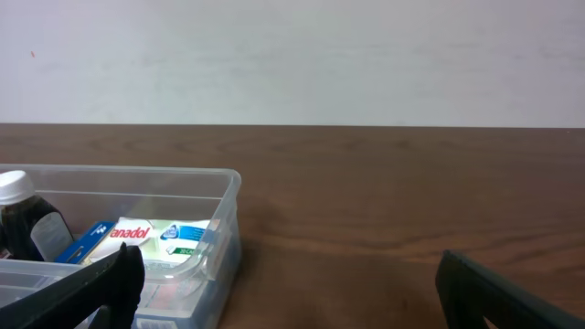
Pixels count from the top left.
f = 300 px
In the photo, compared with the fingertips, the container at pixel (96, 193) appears higher.
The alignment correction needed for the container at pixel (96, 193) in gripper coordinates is 22.4 centimetres left and 10.1 centimetres down.
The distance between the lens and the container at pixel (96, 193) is 33.9 centimetres.
